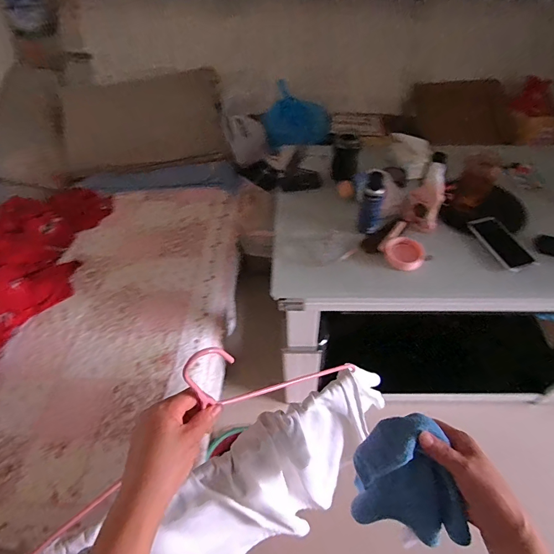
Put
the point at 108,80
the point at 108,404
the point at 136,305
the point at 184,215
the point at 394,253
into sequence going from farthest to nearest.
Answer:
the point at 108,80 > the point at 184,215 > the point at 136,305 > the point at 108,404 > the point at 394,253

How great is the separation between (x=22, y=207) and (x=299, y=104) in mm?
1115

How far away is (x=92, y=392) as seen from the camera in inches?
39.14

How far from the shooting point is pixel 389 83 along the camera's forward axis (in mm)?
1536

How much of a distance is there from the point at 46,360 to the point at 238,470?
0.819m

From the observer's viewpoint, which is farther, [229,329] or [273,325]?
[273,325]

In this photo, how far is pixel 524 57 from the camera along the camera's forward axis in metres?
1.118

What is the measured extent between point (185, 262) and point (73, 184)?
2.244 ft

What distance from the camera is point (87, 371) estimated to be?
1032mm

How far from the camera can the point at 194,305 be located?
112.3 centimetres

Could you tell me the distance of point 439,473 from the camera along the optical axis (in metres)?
0.394

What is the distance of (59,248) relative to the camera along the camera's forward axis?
4.152 ft

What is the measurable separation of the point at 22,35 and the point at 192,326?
5.075 feet

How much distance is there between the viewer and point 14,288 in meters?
1.151

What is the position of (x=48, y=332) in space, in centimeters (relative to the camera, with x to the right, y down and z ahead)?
(-67.0, 16.1, 110.6)

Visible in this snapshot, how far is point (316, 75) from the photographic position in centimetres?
161.8

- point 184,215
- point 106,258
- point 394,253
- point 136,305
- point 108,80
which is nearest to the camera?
point 394,253

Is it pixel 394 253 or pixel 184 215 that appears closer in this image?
pixel 394 253

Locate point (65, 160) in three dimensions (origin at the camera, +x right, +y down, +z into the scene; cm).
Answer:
(-86.8, -48.1, 153.1)

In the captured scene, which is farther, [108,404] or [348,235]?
[108,404]

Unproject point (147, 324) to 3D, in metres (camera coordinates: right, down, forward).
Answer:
(-0.383, 0.140, 1.100)

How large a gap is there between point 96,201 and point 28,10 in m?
0.912

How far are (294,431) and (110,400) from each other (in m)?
0.665
